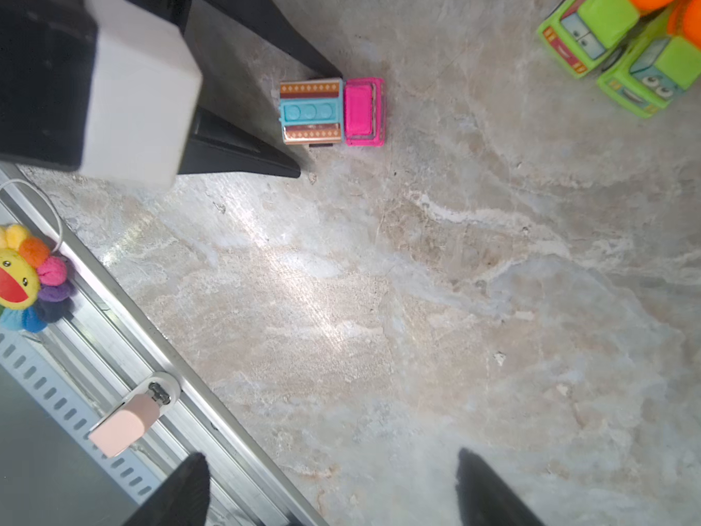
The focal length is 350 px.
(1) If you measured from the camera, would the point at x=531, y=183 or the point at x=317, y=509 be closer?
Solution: the point at x=531, y=183
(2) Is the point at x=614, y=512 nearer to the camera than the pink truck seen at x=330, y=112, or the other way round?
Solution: the pink truck seen at x=330, y=112
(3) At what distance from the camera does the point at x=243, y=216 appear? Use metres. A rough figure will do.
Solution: 0.21 m
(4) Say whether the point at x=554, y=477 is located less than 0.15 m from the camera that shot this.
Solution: nope
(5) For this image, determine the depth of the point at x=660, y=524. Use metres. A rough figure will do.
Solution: 0.24 m
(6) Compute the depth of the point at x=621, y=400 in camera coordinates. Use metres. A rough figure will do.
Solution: 0.22 m
